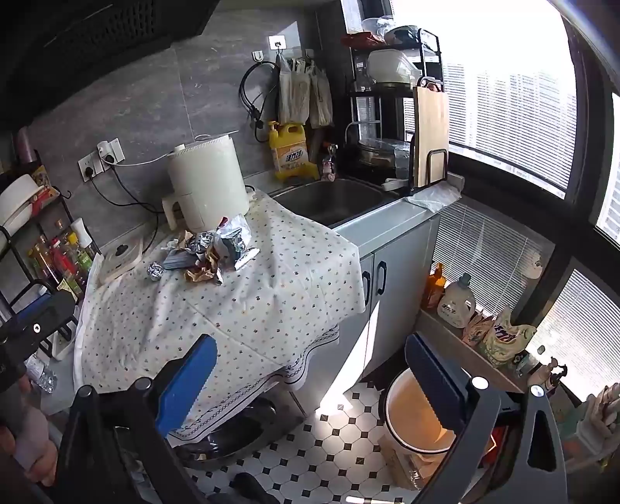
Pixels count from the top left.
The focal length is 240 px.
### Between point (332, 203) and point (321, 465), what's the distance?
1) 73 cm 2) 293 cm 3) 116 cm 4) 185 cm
3

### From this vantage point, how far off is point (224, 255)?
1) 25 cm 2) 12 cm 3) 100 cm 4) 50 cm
4

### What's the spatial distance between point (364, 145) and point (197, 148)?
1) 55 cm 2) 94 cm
1

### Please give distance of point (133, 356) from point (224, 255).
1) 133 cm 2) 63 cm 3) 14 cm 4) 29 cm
4

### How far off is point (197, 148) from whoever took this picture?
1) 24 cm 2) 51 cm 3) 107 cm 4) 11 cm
2

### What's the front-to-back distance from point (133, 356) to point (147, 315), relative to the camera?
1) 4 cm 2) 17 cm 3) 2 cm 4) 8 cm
4

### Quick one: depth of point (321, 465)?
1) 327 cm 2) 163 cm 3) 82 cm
3

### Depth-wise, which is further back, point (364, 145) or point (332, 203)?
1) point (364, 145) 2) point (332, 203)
2

